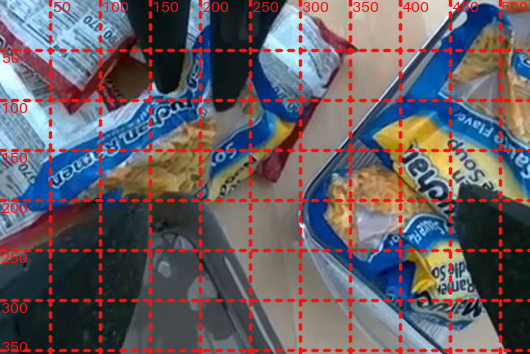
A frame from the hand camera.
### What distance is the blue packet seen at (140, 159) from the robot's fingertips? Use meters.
roughly 0.146 meters

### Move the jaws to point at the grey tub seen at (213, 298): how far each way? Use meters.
left: 0.037 meters; down: 0.141 meters

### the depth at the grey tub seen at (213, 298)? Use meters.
roughly 0.293 meters

